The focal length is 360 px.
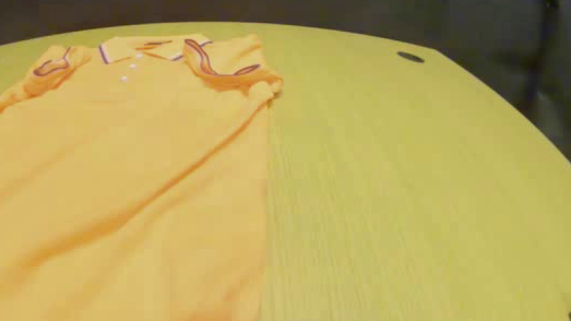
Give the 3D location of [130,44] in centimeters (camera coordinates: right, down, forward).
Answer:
(-22.5, -22.1, 48.6)

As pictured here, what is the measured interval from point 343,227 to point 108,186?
16.1 centimetres

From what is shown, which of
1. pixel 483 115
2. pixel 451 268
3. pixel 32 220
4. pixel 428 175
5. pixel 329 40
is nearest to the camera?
pixel 32 220

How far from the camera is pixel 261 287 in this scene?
172 mm

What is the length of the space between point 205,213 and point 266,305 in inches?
3.08

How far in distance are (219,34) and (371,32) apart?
1.160 ft

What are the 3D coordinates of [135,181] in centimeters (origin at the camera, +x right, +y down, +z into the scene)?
(-10.2, 1.4, 22.4)

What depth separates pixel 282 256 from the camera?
19.2 cm

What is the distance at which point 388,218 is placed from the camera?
0.234 metres

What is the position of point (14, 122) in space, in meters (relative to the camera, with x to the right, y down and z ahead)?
(-0.265, -0.060, 0.276)

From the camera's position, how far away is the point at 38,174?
216 mm

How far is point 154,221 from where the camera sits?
0.197 meters

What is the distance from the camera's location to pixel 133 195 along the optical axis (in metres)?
0.211

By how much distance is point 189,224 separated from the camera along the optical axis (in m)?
0.201

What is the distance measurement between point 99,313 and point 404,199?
0.223m

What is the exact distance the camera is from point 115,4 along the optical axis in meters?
0.639

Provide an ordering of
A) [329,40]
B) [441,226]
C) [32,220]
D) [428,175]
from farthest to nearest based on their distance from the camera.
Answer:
[329,40]
[428,175]
[441,226]
[32,220]

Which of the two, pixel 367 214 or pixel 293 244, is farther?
pixel 367 214

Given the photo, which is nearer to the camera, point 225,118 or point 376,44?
point 225,118

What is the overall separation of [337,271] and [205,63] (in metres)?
0.307

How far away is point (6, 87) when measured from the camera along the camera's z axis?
0.361 metres

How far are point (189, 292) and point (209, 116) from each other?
0.196m

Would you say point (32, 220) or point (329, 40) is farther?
point (329, 40)
